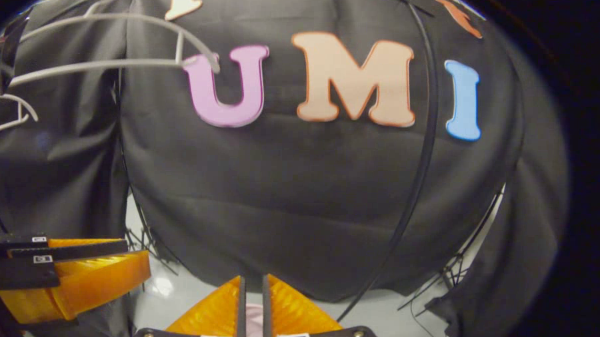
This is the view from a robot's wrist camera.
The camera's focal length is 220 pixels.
Looking through the camera, the spot at pixel (319,60) is about 52.2 centimeters away.
Looking through the camera, the spot at pixel (197,139) is about 63.9 centimeters away.
Looking through the camera, the spot at pixel (357,166) is about 63.4 centimeters away.
Looking through the camera, the spot at pixel (250,244) is about 75.0 centimeters away.
Looking through the camera, the spot at pixel (357,148) is about 61.7 centimeters away.
Looking through the camera, the spot at pixel (281,122) is about 60.7 centimeters away.
